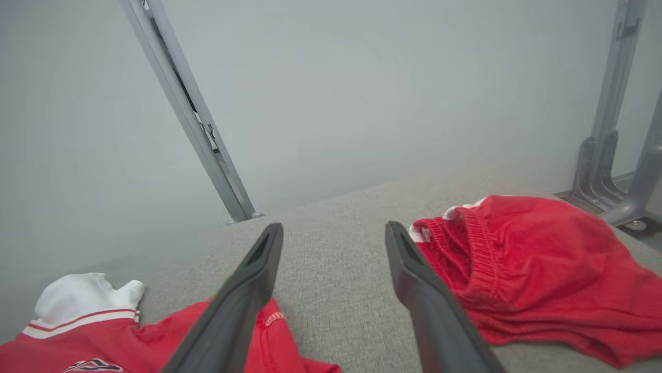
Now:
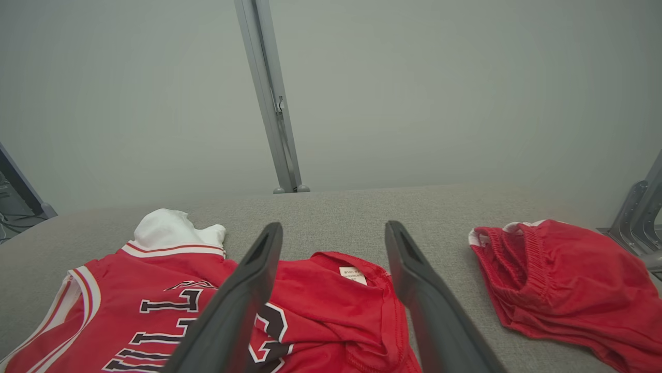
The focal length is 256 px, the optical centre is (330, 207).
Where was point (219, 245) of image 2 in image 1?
[131, 306]
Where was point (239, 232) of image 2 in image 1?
[161, 284]
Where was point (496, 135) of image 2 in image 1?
[438, 123]
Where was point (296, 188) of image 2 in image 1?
[249, 217]
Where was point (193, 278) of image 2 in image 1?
[87, 357]
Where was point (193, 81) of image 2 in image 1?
[113, 126]
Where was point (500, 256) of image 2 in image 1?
[445, 249]
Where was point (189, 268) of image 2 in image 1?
[89, 343]
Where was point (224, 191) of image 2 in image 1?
[173, 236]
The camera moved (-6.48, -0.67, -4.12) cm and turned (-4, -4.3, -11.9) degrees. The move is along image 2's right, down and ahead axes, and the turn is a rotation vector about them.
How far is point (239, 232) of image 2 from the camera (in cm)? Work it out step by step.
In image 1: (161, 284)
Lens distortion: small
With the camera's turn undone = (161, 284) rotated by (4, 4.3, 11.9) degrees = (180, 230)
Disparity in x = 180 - 239 = -59 px
Pixels from centre = 180 - 330 = -150 px
Depth = (focal length * move right - pixels from centre * move ahead) / disparity = (256 * (-6.48) - (-150) * (-4.12)) / (-59) = (-1658.88 - 618) / (-59) = -2276.88 / (-59) = 38.6 cm
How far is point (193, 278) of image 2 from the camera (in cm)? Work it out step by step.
In image 1: (87, 357)
Lens distortion: too large to triangulate
Estimated depth ≈ 27.3 cm
